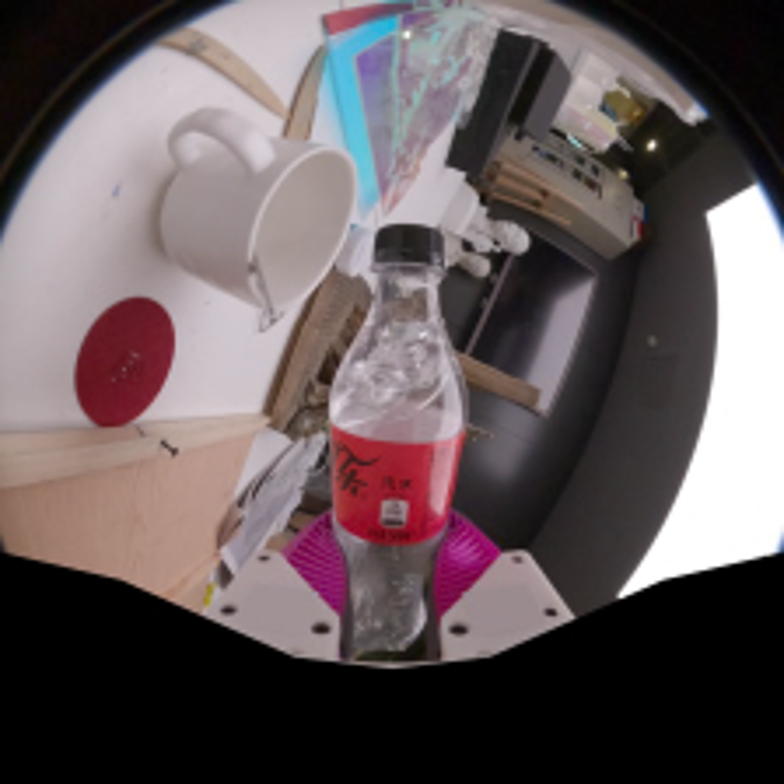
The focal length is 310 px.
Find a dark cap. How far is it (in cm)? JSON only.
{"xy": [404, 243], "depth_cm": 9.7}
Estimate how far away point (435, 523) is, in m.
0.10
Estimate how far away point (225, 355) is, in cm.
25.3
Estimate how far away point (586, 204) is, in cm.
193.1
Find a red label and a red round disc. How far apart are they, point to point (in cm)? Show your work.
Red label: at (383, 491), depth ≈ 9.6 cm
Red round disc: at (138, 348), depth ≈ 13.8 cm
Gap in the image plane ≈ 16.7 cm
Depth gap = 13.8 - 9.6 = 4.2 cm
Straight-line distance = √(gap in the image plane² + depth gap²) = √(16.7² + 4.2²) = 17.2 cm
